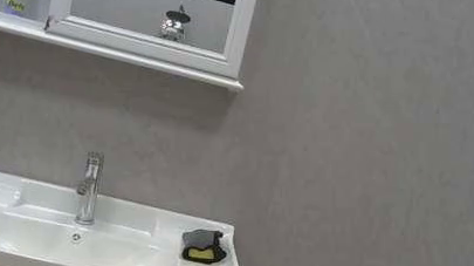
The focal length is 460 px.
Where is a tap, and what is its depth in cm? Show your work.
Pixel: (89, 186)
Edges: (82, 224), (94, 152)
Size in the image = √((94 - 82)² + (224 - 152)²) = 73 px
Actual size ≈ 19.5 cm
Distance from the camera = focal length · actual size / size in the image = 460 · 19.5 / 73 = 122.9 cm
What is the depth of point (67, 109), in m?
1.229
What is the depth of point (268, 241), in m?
1.330
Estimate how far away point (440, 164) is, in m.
1.309
